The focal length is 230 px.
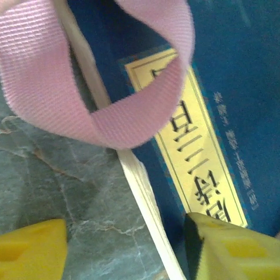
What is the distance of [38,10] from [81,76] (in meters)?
0.026

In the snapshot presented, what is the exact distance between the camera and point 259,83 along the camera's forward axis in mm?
127

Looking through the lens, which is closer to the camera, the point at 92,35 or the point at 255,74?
the point at 92,35

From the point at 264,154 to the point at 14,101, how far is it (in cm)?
12.6

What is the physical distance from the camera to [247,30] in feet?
0.397

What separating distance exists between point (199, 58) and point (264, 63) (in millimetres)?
44

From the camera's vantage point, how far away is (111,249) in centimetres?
9.9

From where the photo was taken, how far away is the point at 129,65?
3.54 inches

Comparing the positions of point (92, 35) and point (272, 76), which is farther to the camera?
point (272, 76)

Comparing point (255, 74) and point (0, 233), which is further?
point (255, 74)

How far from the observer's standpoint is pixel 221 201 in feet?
0.386

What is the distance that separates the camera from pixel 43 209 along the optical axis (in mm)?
87

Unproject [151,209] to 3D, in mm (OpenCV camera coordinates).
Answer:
(5, 29, 96)

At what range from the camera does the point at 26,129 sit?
83mm

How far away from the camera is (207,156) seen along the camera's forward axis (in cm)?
11.3

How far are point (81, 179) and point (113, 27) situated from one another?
0.061m

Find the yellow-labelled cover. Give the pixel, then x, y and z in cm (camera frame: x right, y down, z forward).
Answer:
(197, 169), at (2.7, 1.4, 11.1)

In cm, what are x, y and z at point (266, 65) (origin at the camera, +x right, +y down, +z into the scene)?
(6.9, -4.0, 12.9)
